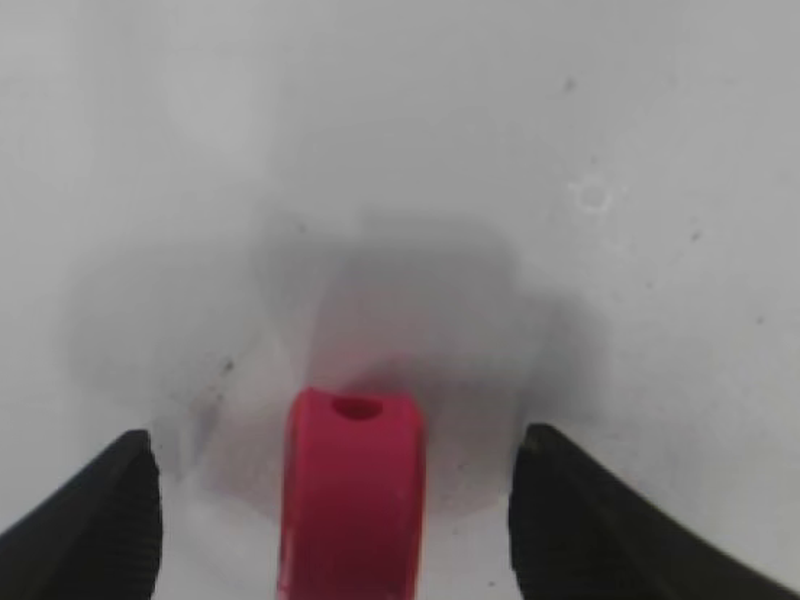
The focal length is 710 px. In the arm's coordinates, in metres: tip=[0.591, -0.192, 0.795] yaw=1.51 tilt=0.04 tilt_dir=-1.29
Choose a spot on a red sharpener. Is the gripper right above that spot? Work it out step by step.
Red sharpener: pixel (351, 529)
Spot straight below the gripper: (332, 450)
Error right in the image ~ 0.003 m
Error up in the image ~ 0.005 m (as if seen from straight overhead; perspective puts the point's pixel below the landing spot)
Image right, in the arm's axes = (cos(yaw), sin(yaw)) = (cos(1.51), sin(1.51)) = (0.061, 0.998)
Image up, in the arm's axes = (-sin(yaw), cos(yaw)) = (-0.998, 0.061)
Move = error right * image right + error up * image up = 0.003 * (0.061, 0.998) + 0.005 * (-0.998, 0.061) = (-0.005, 0.003) m
New position = tip + move = (0.591, -0.192) + (-0.005, 0.003) = (0.586, -0.189) m
Distance to move = sqrt((-0.005)**2 + 0.003**2) = 0.006 m
Lined up (within 0.02 m)? 0.006 < 0.02, so yes
